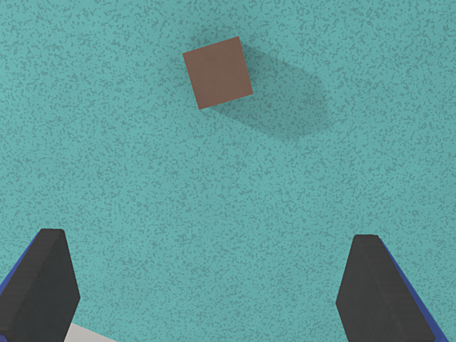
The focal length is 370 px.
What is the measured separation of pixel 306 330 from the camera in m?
0.281

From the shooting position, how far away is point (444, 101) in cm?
23.9

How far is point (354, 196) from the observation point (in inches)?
9.98

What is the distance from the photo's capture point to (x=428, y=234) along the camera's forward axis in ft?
0.869

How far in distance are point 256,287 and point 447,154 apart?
0.154 meters

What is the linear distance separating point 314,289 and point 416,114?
136 mm

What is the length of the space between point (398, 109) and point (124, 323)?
23.7cm

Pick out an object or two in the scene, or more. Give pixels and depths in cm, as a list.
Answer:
- block [218, 72]: 19.6 cm

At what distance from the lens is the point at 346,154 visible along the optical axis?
245mm

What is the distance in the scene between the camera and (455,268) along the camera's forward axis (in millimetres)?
273

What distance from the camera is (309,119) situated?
0.778 ft

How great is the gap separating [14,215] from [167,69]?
0.461 ft

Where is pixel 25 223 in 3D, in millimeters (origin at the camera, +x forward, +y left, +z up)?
(245, 136, -35)

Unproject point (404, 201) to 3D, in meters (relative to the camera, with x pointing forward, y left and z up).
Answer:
(0.257, -0.117, -0.021)

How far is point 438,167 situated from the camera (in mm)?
251
